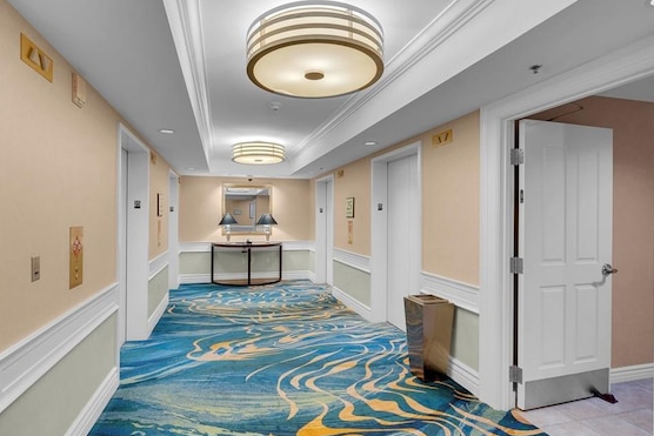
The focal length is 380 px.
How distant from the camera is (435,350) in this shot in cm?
336

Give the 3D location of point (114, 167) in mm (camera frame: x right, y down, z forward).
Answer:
(-1724, -410, 3012)

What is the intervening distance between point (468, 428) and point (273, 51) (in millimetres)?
2681

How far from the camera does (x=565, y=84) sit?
2378mm

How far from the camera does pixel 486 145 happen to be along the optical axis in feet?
9.77

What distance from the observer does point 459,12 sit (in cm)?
225

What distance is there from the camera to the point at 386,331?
4753 millimetres

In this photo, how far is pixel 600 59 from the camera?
2.16m

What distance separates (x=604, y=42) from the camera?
1.99 metres

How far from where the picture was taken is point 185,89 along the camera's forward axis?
254 centimetres

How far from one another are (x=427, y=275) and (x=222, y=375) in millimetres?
2140

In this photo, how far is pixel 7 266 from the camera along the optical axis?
1.54 metres

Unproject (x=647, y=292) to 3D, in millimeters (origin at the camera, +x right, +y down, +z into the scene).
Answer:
(2785, 647, 3471)

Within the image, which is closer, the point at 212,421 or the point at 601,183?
the point at 212,421

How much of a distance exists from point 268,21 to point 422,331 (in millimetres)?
2654

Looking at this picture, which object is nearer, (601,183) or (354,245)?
(601,183)

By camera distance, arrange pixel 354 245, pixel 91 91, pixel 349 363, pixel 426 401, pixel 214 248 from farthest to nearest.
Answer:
pixel 214 248, pixel 354 245, pixel 349 363, pixel 426 401, pixel 91 91

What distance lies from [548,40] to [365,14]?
94 centimetres

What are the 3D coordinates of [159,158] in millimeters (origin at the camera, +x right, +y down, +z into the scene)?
(-2292, -818, 5102)

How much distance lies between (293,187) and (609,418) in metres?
6.69

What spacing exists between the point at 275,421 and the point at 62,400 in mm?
1310

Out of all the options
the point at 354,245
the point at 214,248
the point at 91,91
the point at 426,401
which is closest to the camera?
the point at 91,91
